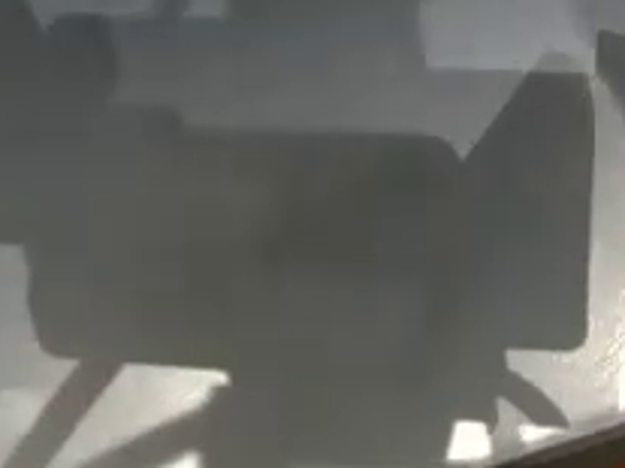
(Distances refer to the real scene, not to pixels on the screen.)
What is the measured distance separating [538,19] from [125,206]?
2.95 inches

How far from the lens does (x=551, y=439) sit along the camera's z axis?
0.168m

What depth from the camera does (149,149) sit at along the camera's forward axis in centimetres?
16.6

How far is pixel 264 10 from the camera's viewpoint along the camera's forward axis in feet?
0.535

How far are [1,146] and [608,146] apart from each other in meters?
0.101

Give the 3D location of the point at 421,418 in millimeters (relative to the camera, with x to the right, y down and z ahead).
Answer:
(18, 30, 169)

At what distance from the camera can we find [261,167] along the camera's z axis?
0.166 metres

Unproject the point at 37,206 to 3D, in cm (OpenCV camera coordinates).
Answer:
(-4.7, -0.5, 16.7)

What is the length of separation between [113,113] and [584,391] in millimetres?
90

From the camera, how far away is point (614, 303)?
16.6cm

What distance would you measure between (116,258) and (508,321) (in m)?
0.066

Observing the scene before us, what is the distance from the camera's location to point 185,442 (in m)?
0.171

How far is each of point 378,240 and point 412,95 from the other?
0.081 ft

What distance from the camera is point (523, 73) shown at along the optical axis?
16.3 centimetres

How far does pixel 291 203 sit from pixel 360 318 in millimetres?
22

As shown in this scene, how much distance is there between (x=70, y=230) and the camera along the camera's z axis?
0.168 metres

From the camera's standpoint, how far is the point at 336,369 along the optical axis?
0.169 m

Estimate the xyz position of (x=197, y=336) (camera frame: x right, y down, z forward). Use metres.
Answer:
(-0.020, 0.017, 0.169)
